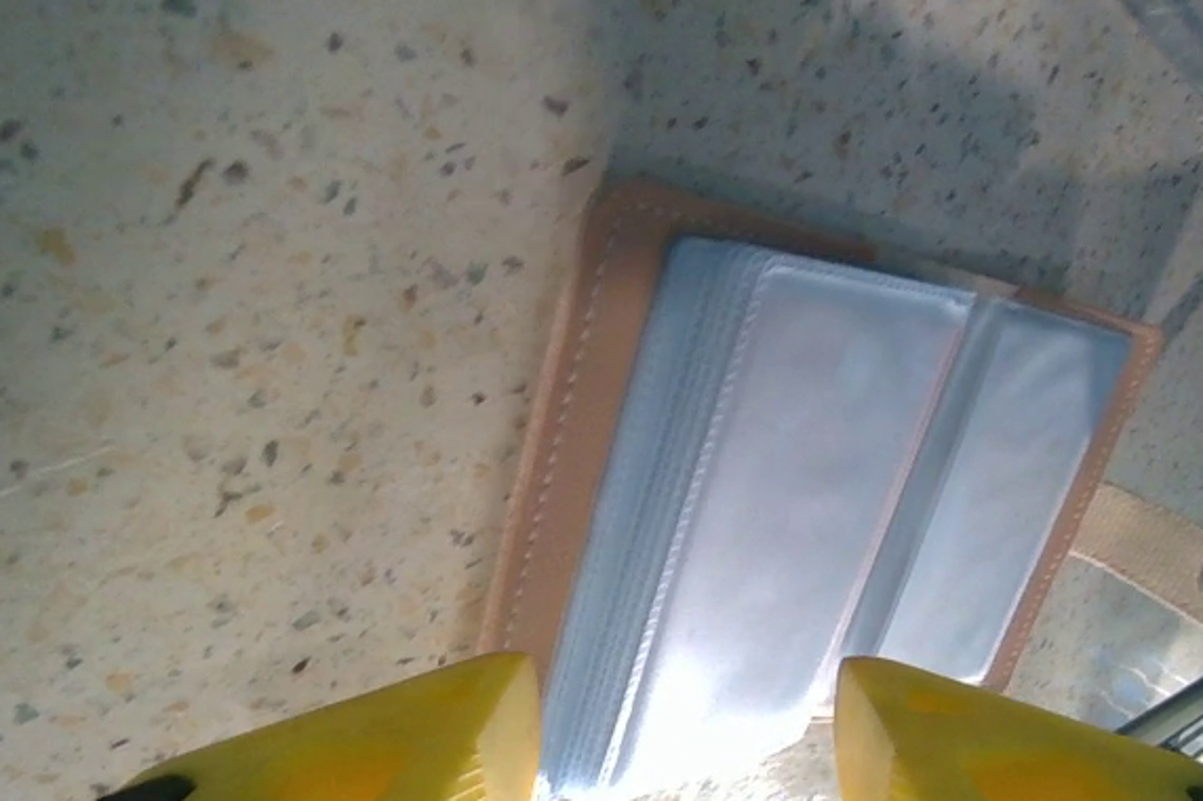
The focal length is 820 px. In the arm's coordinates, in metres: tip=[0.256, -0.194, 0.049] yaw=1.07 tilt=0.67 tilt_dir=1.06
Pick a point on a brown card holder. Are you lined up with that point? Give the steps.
Brown card holder: at (635, 220)
Where the gripper would land if lowered straight down: (534, 547)
Offset right in the picture ≈ 0.019 m
Offset up in the picture ≈ 0.045 m
Picture right, in the arm's axes = (cos(yaw), sin(yaw)) = (cos(1.07), sin(1.07)) = (0.480, 0.877)
Picture up, in the arm's axes = (-sin(yaw), cos(yaw)) = (-0.877, 0.480)
Move = offset right × picture right + offset up × picture up = 0.019 × (0.480, 0.877) + 0.045 × (-0.877, 0.480) = (-0.030, 0.038) m
New position = tip + move = (0.256, -0.194) + (-0.030, 0.038) = (0.226, -0.156) m
Length of the move = √((-0.030)² + 0.038²) = 0.048 m
Lined up (within 0.02 m)? 0.048 ≥ 0.02, so no
